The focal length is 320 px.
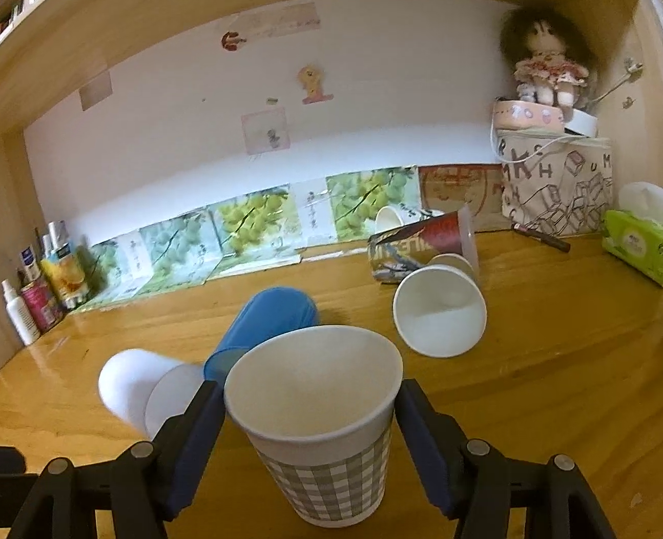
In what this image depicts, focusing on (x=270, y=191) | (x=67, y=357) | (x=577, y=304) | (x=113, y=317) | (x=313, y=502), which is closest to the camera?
(x=313, y=502)

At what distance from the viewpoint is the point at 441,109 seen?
463 mm

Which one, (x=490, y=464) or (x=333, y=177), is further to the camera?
(x=333, y=177)

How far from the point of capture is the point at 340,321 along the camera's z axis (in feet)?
0.985

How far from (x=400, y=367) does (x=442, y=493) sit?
0.051m

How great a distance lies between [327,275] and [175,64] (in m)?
0.448

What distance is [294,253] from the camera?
0.497 metres

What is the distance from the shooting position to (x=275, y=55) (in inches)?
16.63

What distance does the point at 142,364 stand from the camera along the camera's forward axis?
18.7 centimetres

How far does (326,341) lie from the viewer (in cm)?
12.9

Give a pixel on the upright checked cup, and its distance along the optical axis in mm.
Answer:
(332,474), 87 mm

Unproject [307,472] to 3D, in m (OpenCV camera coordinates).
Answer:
(-0.007, 0.065, 0.086)

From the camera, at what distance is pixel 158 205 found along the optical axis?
20.06 inches

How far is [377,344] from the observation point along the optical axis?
0.396ft

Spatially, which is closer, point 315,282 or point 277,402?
point 277,402

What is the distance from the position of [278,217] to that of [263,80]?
0.239 metres

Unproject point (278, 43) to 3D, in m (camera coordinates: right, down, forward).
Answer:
(-0.078, -0.372, 0.414)

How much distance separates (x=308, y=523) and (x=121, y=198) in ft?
1.983
